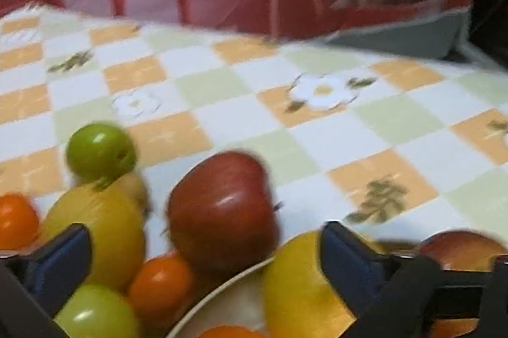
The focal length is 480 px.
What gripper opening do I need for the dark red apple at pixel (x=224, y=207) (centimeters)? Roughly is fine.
The estimated width of the dark red apple at pixel (x=224, y=207) is 5 centimeters.

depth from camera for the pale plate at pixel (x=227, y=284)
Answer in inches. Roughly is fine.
Along the camera's viewing axis, the pale plate at pixel (x=227, y=284) is 8 inches out.

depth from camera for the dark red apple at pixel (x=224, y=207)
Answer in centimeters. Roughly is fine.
The dark red apple at pixel (x=224, y=207) is at a depth of 22 centimeters.

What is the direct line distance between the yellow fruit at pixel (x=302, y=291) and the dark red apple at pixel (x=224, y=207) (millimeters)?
Straight-line distance, the yellow fruit at pixel (x=302, y=291) to the dark red apple at pixel (x=224, y=207): 57 millimeters.

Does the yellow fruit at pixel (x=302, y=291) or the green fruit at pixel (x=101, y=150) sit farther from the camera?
Between the yellow fruit at pixel (x=302, y=291) and the green fruit at pixel (x=101, y=150), the object deeper in the scene is the green fruit.

